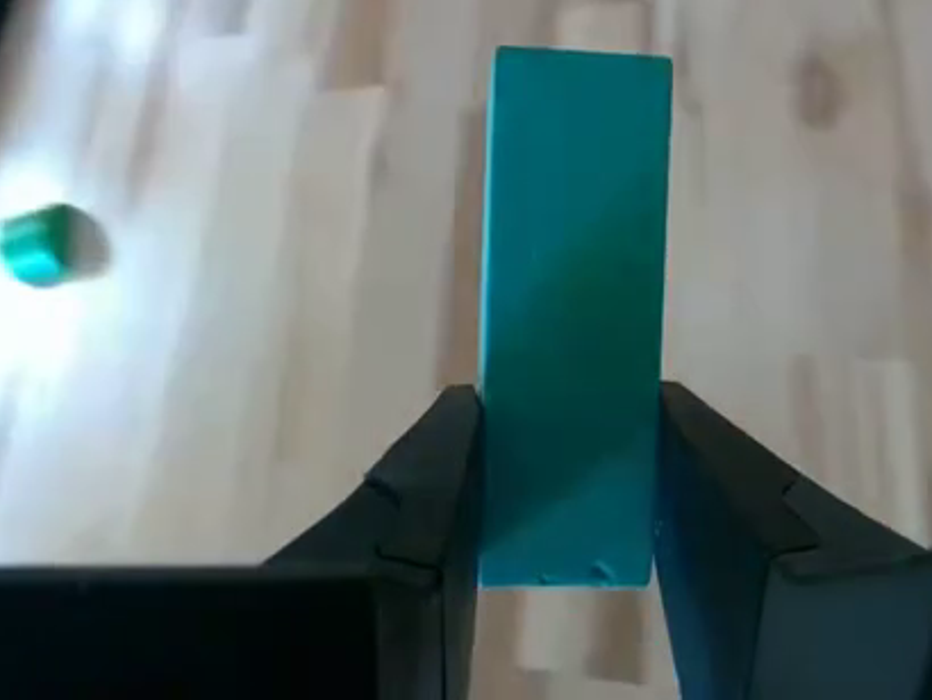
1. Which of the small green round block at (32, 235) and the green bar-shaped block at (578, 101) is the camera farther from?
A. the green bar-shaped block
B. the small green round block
B.
